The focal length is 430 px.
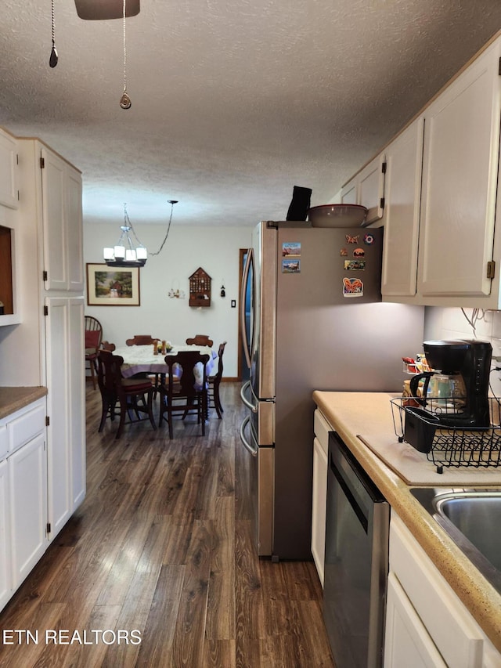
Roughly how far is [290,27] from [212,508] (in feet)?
9.01

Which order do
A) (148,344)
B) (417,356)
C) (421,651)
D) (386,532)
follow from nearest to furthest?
1. (421,651)
2. (386,532)
3. (417,356)
4. (148,344)

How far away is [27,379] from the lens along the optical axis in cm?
223

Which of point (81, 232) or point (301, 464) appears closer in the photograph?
point (301, 464)

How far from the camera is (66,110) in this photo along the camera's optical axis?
248cm

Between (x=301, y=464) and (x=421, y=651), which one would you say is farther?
(x=301, y=464)

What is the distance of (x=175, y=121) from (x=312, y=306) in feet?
4.77

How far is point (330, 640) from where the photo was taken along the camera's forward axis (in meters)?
1.74

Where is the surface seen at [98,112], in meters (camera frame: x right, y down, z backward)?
(-0.90, -1.31, -2.51)

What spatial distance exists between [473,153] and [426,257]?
1.44 ft

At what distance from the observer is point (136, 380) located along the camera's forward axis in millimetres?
4539

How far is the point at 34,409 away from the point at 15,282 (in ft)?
2.14

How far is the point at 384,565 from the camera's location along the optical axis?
1.22m

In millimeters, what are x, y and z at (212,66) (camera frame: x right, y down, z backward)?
(-176, -1236, -1976)

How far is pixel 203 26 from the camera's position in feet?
5.46

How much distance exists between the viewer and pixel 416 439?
140 centimetres

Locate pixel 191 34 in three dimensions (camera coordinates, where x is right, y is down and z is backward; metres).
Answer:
(-0.24, -1.21, -1.72)

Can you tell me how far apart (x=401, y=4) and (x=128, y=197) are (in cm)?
380

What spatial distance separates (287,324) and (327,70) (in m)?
1.22

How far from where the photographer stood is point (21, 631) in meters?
1.84

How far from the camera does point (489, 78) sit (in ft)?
4.05

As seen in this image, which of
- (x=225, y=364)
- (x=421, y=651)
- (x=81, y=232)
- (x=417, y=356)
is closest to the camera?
(x=421, y=651)

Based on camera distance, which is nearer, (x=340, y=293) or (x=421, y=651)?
(x=421, y=651)
